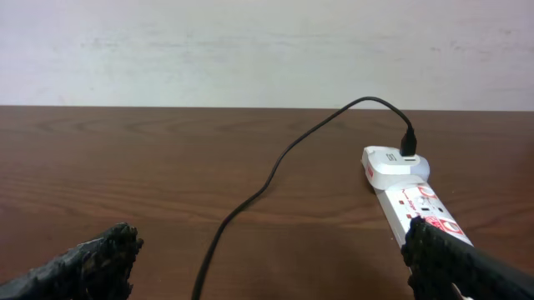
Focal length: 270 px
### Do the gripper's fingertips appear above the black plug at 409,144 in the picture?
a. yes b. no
b

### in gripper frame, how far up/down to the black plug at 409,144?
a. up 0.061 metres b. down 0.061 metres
b

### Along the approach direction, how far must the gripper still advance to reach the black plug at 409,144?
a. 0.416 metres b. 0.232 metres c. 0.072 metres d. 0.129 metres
b

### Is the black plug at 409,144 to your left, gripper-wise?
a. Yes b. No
b

